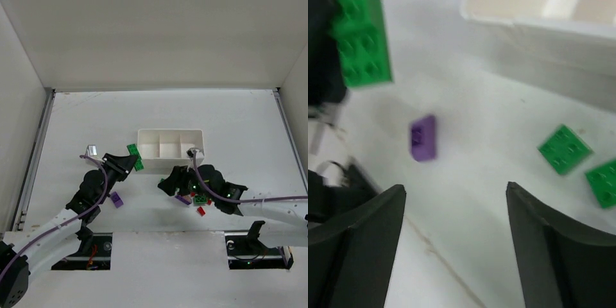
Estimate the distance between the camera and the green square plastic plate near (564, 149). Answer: About 0.209 m
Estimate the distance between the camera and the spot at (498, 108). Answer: About 0.284 m
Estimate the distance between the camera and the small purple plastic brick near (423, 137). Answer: About 0.338 m
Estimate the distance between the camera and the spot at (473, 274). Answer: About 0.281 m
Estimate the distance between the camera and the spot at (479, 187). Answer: About 0.289 m
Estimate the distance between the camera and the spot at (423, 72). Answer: About 0.383 m
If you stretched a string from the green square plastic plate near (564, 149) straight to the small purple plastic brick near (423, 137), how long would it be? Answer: About 0.188 m
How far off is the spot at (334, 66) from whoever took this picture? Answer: About 0.182 m
